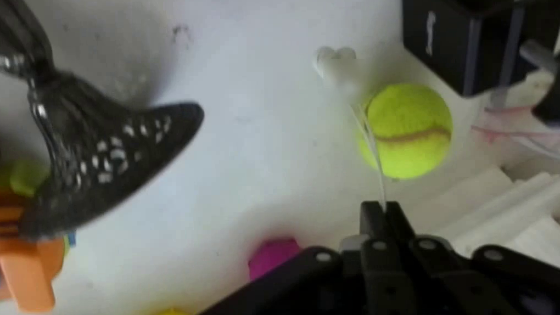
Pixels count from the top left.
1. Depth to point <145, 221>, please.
About 29.2 cm
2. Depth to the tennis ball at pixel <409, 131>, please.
About 25.8 cm
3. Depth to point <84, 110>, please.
About 17.7 cm
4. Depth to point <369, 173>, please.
About 34.5 cm
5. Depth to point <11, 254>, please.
About 19.5 cm
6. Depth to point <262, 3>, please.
About 21.8 cm
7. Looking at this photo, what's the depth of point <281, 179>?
About 31.2 cm
